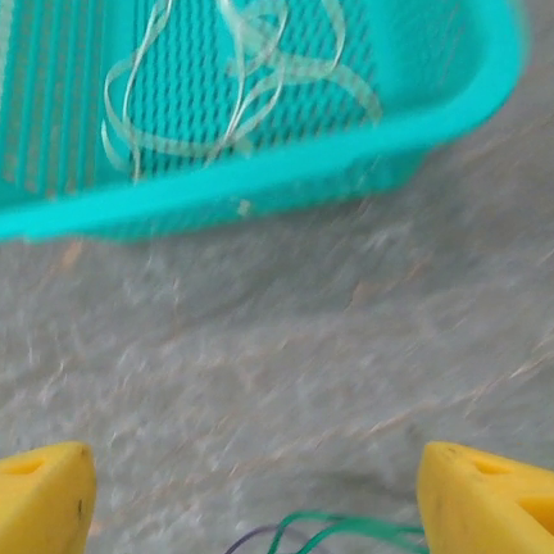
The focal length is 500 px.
Viewed through the wrist-mounted camera, the teal basket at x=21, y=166 is displaced vertically from the gripper's boresight by 0.6 cm up.
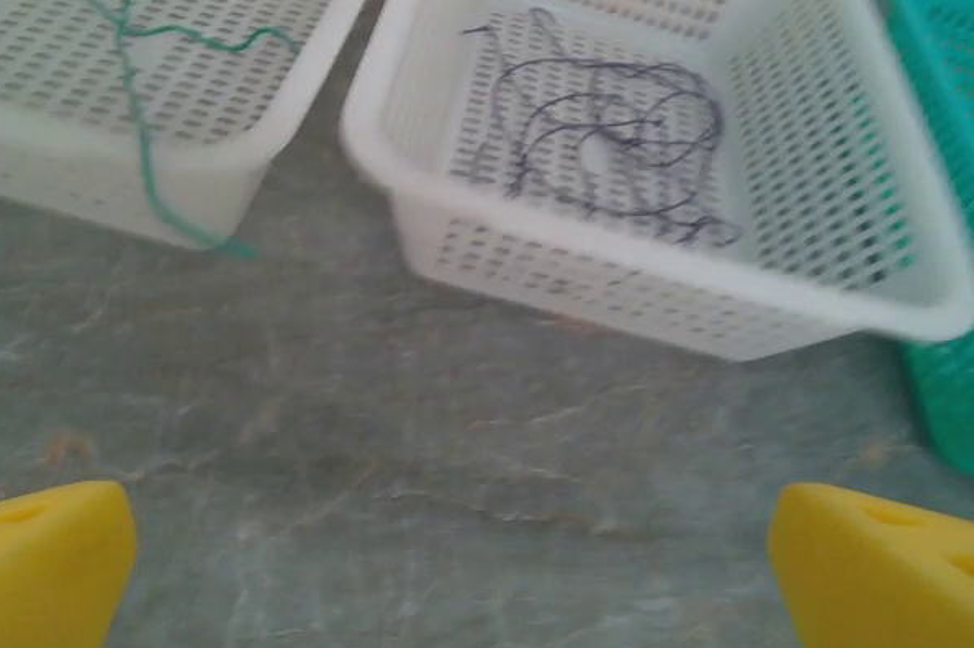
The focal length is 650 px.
Viewed through the wrist-mounted camera, the teal basket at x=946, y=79 is displaced vertically from the gripper's boresight by 1.7 cm up.
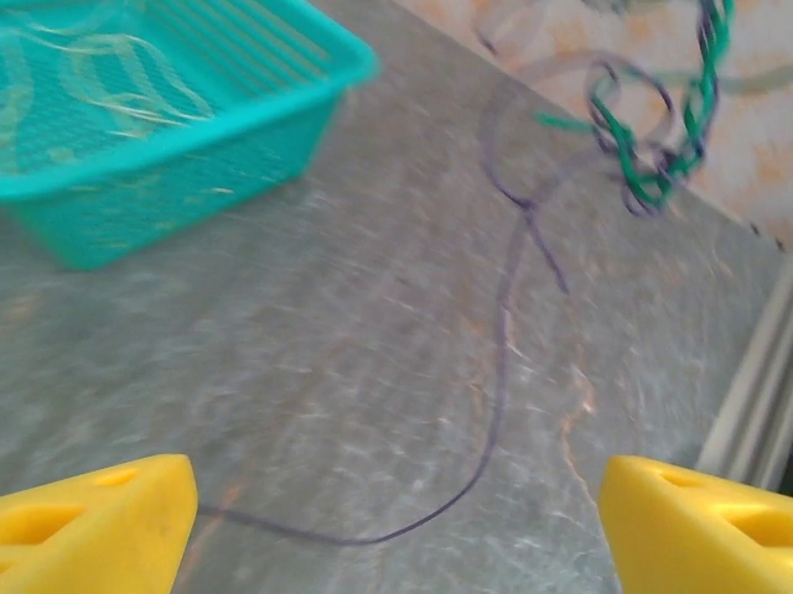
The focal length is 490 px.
Viewed through the wrist-mounted camera, the teal basket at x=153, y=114 is displaced vertically from the gripper's boresight by 3.5 cm up.
